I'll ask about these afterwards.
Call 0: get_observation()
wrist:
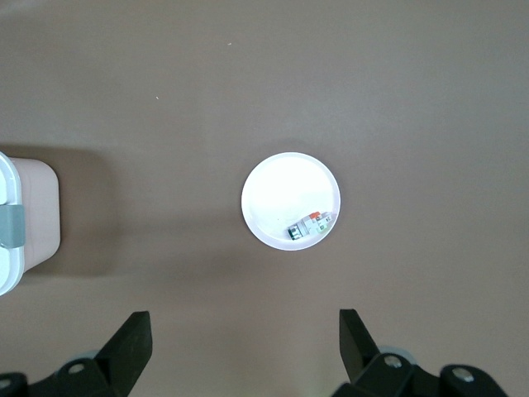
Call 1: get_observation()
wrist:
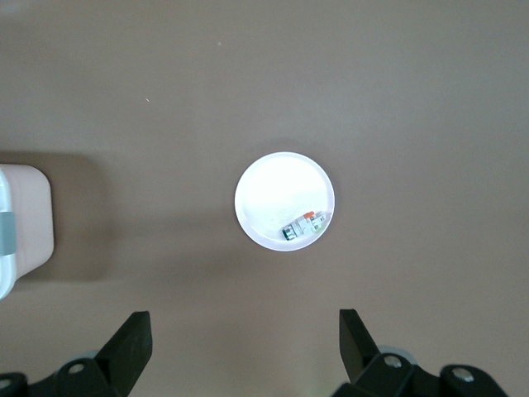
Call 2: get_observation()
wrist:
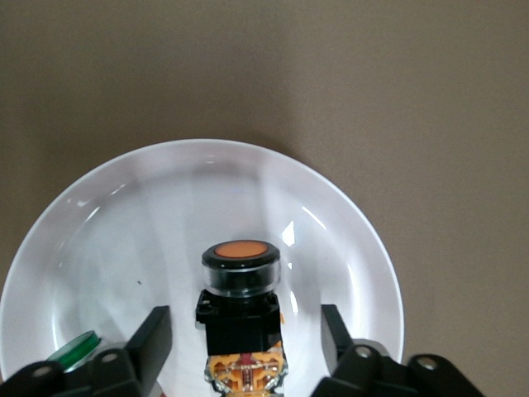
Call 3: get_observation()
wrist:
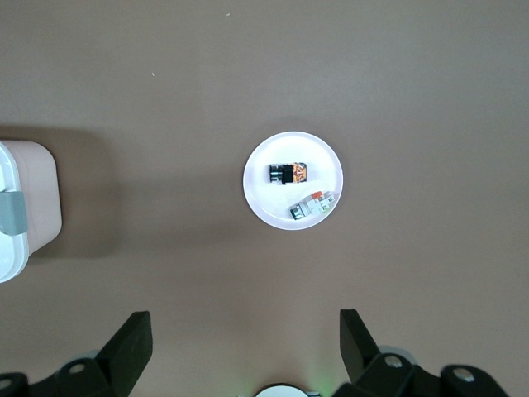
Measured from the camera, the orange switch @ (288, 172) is 58 cm away.
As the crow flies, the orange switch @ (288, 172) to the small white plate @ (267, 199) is 7 cm.
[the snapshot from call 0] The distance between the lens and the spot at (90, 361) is 11 cm.
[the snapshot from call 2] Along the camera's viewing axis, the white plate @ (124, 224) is 15 cm out.
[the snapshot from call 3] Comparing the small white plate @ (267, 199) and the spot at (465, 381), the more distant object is the small white plate @ (267, 199).
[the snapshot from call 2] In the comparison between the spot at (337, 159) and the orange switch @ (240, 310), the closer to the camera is the orange switch @ (240, 310).
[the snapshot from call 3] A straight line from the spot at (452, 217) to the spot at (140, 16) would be 69 cm long.
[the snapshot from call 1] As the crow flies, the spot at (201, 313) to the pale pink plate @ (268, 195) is 28 cm.
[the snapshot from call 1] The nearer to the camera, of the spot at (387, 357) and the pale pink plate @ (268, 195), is the spot at (387, 357).
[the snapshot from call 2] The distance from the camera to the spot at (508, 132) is 16 cm.
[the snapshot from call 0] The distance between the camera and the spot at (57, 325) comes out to 66 cm.
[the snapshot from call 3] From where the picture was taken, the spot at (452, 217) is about 62 cm away.
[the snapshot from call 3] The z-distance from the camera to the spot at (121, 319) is 68 cm.
